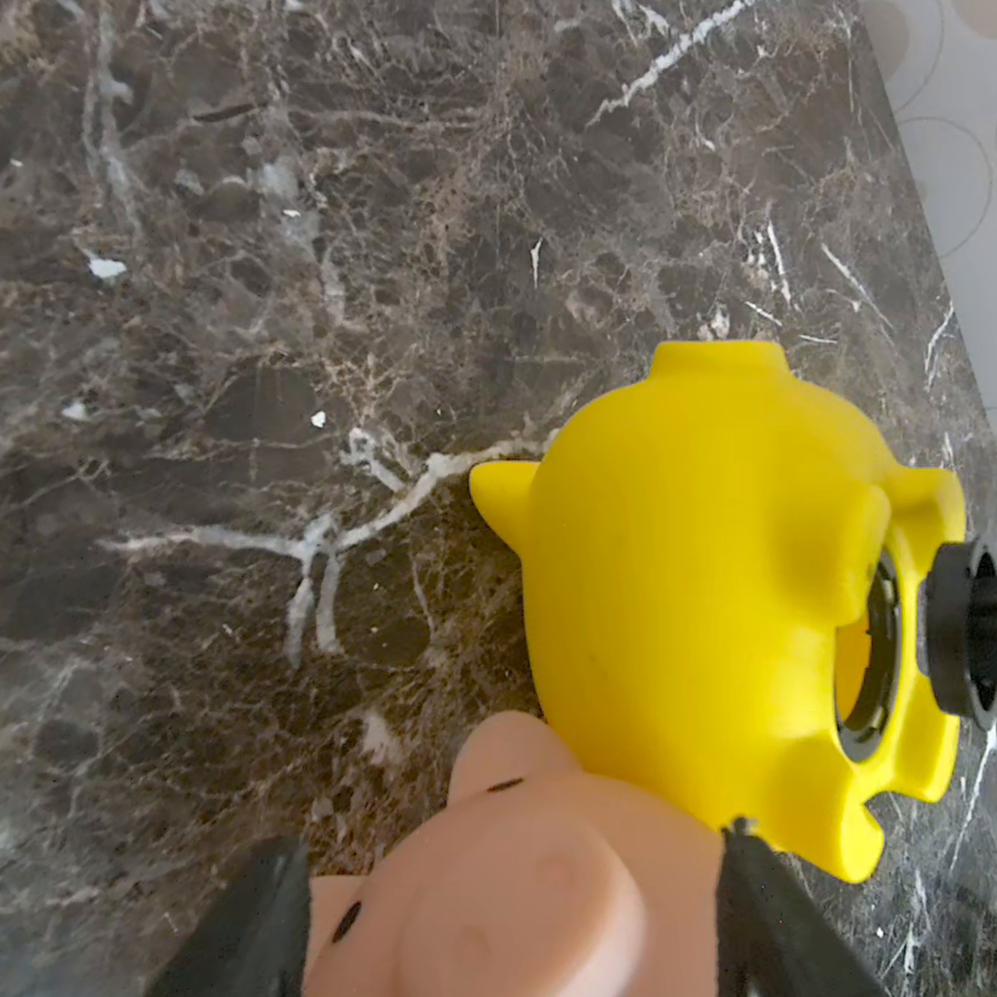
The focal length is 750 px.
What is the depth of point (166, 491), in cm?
16.4
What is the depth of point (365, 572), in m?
0.19
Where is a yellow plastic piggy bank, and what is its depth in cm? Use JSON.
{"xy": [716, 516], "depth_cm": 15.2}
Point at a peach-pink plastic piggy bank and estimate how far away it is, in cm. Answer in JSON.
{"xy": [516, 959], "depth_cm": 10.5}
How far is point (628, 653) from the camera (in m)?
0.16
